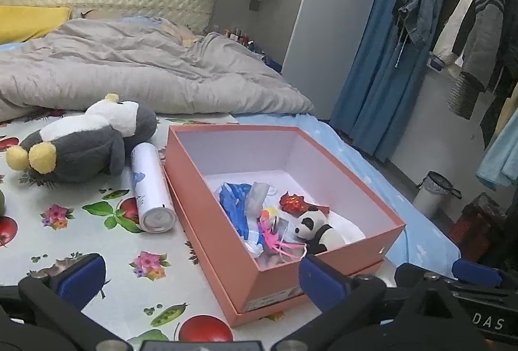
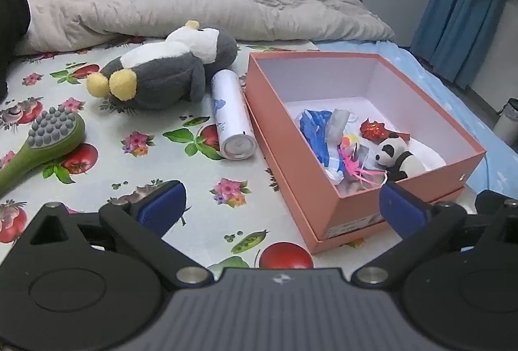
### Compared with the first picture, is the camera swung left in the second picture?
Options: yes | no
yes

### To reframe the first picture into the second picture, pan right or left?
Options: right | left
left

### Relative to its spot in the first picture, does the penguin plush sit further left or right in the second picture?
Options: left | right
right

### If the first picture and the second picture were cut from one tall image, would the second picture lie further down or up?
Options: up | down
down

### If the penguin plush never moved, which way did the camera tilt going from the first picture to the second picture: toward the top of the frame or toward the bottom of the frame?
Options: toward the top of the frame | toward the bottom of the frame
toward the bottom of the frame

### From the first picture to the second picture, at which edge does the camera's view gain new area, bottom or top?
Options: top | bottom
bottom

